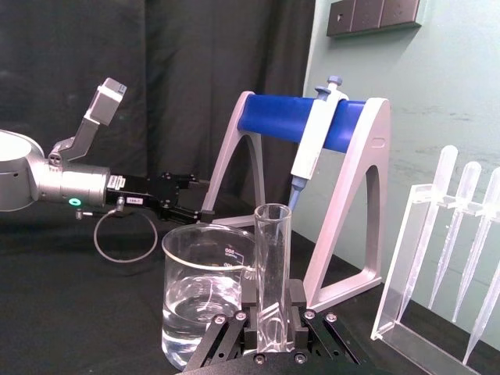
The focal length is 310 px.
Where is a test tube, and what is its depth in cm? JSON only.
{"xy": [266, 266], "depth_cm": 13.7}
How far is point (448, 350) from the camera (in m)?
0.353
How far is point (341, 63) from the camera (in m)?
0.876
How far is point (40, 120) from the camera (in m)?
0.712
